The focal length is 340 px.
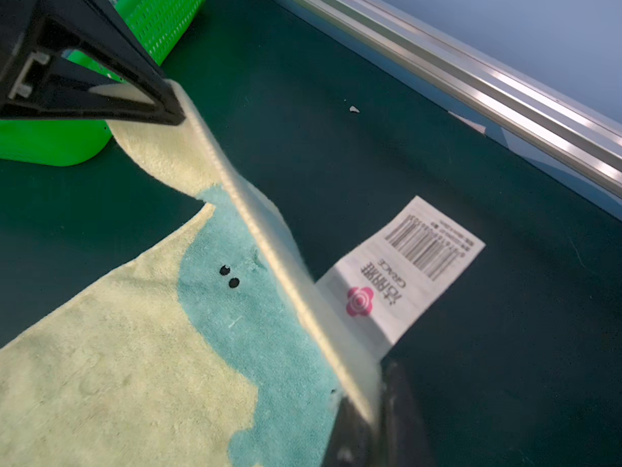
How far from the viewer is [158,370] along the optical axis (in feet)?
0.863

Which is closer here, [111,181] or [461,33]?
[461,33]

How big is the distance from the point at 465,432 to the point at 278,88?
35.2 cm

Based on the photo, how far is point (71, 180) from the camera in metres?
0.365

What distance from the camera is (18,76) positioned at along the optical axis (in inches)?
5.84

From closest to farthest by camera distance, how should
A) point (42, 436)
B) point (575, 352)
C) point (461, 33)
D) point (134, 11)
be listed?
point (575, 352) → point (42, 436) → point (461, 33) → point (134, 11)

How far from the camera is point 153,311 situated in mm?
283

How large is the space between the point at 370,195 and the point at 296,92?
15.7cm

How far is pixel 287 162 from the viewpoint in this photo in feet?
1.111

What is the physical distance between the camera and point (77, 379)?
273mm

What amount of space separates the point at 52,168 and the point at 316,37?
0.318 meters

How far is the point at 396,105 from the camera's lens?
13.96 inches

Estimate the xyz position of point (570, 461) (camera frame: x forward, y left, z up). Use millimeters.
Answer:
(204, -160, -131)

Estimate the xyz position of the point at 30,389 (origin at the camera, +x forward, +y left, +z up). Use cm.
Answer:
(27.5, 18.7, -9.6)

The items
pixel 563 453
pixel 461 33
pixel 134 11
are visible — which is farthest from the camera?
pixel 134 11

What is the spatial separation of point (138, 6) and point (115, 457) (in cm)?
35.1

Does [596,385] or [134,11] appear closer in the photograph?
[596,385]

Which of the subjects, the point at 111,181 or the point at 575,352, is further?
the point at 111,181

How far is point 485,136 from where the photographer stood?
0.319 m

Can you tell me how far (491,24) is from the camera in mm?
262

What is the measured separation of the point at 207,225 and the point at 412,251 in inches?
6.97

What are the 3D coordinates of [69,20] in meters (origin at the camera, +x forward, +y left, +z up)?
(0.137, 0.091, 0.077)

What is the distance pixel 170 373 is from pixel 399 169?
0.779ft
